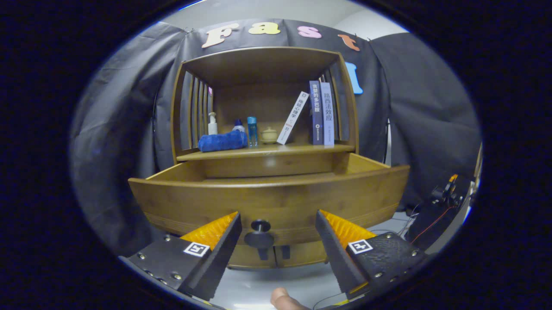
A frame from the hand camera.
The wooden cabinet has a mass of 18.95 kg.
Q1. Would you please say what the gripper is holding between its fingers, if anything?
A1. It doesn't appear to be holding anything

Q2. From the camera, how far is the rolled blue towel at (223, 141)? (in mm) Number only.
A2. 436

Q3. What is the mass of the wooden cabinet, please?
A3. 18.95 kg

Q4. What's the depth to the white pump bottle at (212, 124)? (in mm) Number only.
A4. 547

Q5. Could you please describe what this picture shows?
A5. A gripper with two black and orange fingers is in front of a wooden cabinet with an open drawer, and its shelf holds books, bottles, a small pot and a blue towel, with dark curtains and colourful letters behind.

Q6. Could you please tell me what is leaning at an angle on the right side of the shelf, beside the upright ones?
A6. A white book

